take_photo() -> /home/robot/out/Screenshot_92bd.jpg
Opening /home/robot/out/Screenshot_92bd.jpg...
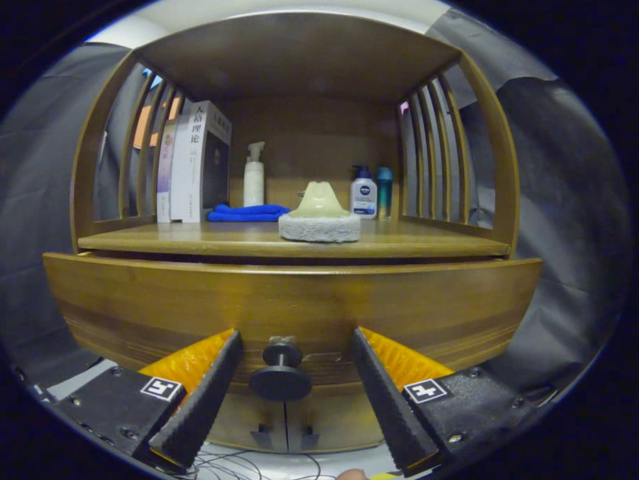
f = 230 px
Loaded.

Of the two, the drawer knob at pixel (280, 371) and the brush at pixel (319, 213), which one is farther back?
the brush
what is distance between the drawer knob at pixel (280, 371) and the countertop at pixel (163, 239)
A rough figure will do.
17 cm
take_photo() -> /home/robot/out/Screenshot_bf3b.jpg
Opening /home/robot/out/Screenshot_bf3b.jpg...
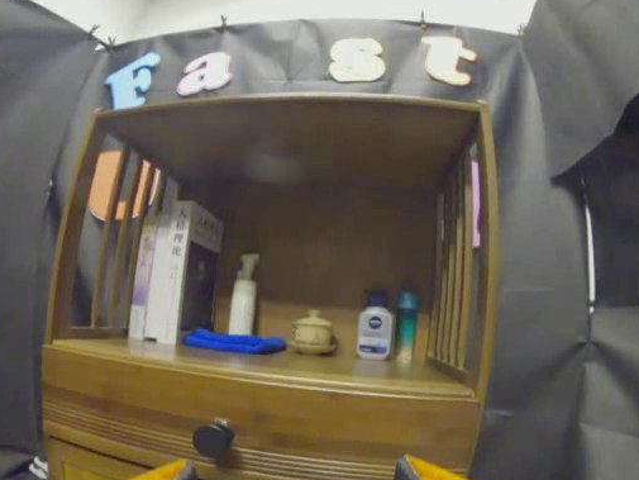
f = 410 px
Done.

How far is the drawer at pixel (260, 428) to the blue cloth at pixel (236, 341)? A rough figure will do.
26 cm
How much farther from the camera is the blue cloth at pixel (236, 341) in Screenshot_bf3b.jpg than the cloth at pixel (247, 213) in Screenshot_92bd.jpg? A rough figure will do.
26 cm
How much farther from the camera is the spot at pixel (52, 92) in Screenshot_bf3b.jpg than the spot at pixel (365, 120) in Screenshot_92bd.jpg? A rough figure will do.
70 cm
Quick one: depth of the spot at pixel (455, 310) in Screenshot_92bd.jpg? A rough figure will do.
15 cm
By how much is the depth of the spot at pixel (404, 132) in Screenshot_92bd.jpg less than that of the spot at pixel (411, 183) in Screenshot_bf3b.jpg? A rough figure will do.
28 cm
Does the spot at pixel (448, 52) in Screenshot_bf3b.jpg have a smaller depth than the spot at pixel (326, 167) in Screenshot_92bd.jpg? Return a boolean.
false
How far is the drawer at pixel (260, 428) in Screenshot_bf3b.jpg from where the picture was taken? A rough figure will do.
38 cm
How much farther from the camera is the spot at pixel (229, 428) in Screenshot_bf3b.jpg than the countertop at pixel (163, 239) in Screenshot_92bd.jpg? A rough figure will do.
21 cm
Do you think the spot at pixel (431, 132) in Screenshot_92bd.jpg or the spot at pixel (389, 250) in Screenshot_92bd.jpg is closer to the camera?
the spot at pixel (389, 250) in Screenshot_92bd.jpg
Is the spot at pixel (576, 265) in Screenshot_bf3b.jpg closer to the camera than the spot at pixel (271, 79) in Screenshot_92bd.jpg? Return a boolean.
false
